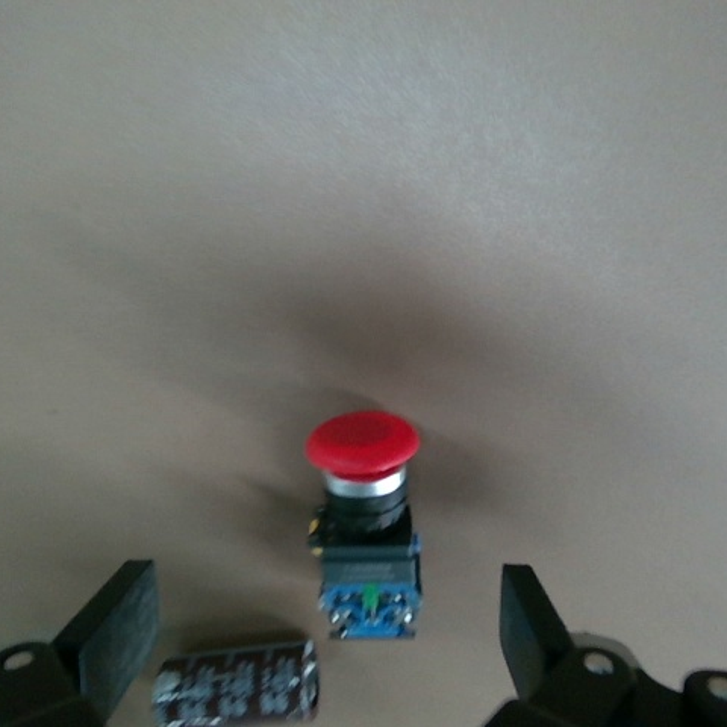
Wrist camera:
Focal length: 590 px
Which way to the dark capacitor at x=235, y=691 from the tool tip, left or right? left
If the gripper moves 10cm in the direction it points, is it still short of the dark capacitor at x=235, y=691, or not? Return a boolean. false
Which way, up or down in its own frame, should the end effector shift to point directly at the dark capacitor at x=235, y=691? down
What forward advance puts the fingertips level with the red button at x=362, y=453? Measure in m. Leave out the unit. 0.035
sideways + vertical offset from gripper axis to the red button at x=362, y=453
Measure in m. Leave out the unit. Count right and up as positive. (0.008, 0.027)
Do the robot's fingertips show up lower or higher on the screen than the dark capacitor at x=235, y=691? higher
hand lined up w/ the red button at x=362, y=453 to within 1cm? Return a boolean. false
